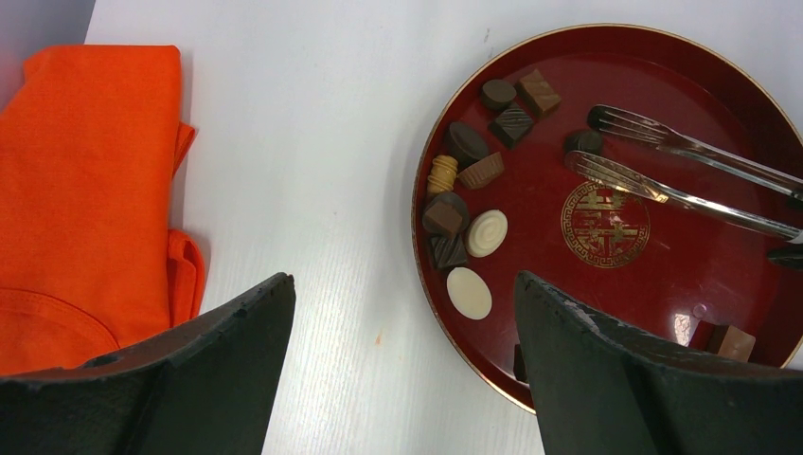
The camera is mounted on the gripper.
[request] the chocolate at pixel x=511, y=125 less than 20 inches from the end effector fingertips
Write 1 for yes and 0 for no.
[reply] 1
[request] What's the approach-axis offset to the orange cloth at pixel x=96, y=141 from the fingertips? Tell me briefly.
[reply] The orange cloth: 6.5 inches.
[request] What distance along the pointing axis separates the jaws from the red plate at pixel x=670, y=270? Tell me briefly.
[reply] Around 3.6 inches forward.
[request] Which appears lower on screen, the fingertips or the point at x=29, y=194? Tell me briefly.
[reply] In the photo, the fingertips appear lower than the point at x=29, y=194.
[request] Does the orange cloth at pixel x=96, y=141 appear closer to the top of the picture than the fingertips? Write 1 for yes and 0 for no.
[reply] 1.
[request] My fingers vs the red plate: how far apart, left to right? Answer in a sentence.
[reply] My estimate is 8.1 inches right.
